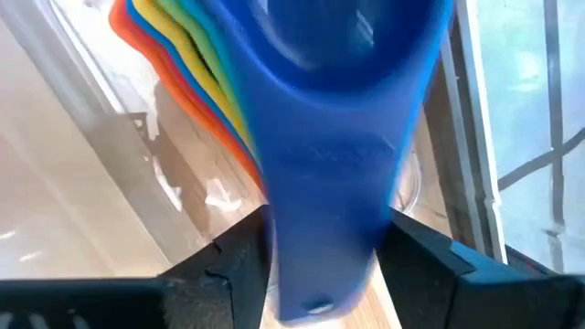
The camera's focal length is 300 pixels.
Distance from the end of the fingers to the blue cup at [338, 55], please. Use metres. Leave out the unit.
0.061
